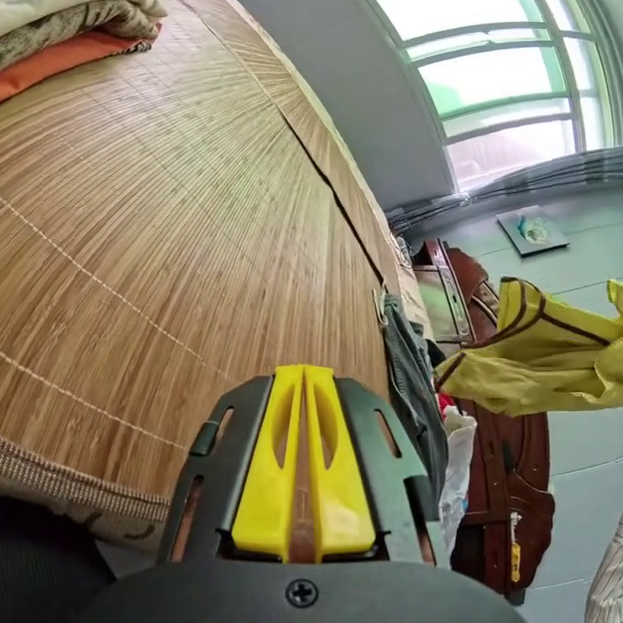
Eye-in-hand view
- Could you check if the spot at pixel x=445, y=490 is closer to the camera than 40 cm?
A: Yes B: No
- B: No
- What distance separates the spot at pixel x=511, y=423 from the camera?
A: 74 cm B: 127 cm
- B: 127 cm
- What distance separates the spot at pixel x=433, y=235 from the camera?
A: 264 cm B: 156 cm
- A: 264 cm
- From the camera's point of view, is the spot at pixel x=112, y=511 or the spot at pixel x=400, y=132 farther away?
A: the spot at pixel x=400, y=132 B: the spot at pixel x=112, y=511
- A: the spot at pixel x=400, y=132
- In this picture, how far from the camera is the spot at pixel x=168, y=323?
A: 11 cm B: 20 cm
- B: 20 cm
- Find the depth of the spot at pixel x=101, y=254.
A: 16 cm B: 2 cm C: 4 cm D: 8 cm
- A: 16 cm
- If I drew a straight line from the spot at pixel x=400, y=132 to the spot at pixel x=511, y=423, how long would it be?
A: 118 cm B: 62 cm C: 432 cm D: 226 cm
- D: 226 cm
